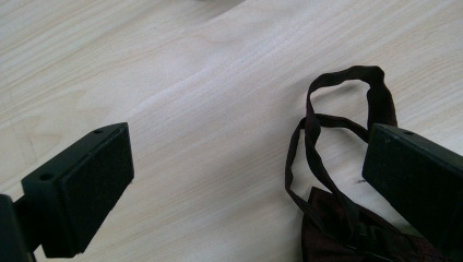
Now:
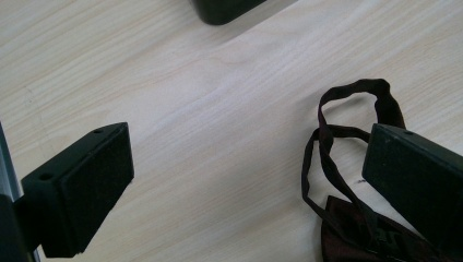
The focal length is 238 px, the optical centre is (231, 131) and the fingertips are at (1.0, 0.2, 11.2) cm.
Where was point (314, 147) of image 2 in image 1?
[300, 136]
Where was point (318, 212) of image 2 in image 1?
[300, 205]
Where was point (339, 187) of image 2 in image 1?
[322, 179]
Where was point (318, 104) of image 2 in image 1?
[307, 91]
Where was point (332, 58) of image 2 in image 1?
[326, 40]
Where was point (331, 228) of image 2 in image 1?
[312, 222]
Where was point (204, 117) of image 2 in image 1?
[187, 100]
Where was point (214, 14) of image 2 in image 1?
out of view
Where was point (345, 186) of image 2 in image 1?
[328, 178]
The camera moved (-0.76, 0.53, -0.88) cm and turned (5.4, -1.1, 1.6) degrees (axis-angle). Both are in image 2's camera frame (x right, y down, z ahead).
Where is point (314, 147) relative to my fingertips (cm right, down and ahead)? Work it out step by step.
Match in image 1: (300, 136)
Lens distortion: small
With the camera's turn undone = (300, 136) rotated by (-5.4, 1.1, -1.6) degrees = (306, 157)
Parallax in y = 157 − 147 = 10 px
Pixels from centre = 157 − 131 = 26 px
Depth = (focal length × move down − pixels from centre × move ahead) ÷ parallax = (238 × 0.53 − 26 × (-0.88)) ÷ 10 = (126.14 − (-22.88)) ÷ 10 = 149.02 ÷ 10 = 14.9 cm
Right of the camera = (x − centre x) × depth ÷ focal length = (314 − 231) × 14.9 ÷ 238 = 5.2 cm
Down from the camera = (y − centre y) × depth ÷ focal length = (147 − 131) × 14.9 ÷ 238 = 1.0 cm
Offset = (right, down, depth) − fingertips = (5.2, 1.0, 14.9) − (1.0, 0.2, 11.2) = (4.2, 0.8, 3.7) cm
If I closed now, would that point be between the fingertips? no
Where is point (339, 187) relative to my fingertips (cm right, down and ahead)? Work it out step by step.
Match in image 1: (322, 179)
Lens distortion: small
With the camera's turn undone = (322, 179) rotated by (-5.4, 1.1, -1.6) degrees = (331, 201)
Parallax in y = 201 − 187 = 14 px
Pixels from centre = 201 − 131 = 70 px
Depth = (focal length × move down − pixels from centre × move ahead) ÷ parallax = (238 × 0.53 − 70 × (-0.88)) ÷ 14 = (126.14 − (-61.6)) ÷ 14 = 187.74 ÷ 14 = 13.4 cm
Right of the camera = (x − centre x) × depth ÷ focal length = (339 − 231) × 13.4 ÷ 238 = 6.1 cm
Down from the camera = (y − centre y) × depth ÷ focal length = (187 − 131) × 13.4 ÷ 238 = 3.2 cm
Offset = (right, down, depth) − fingertips = (6.1, 3.2, 13.4) − (1.0, 0.2, 11.2) = (5.1, 3.0, 2.2) cm
If I closed now, would that point be between the fingertips? no
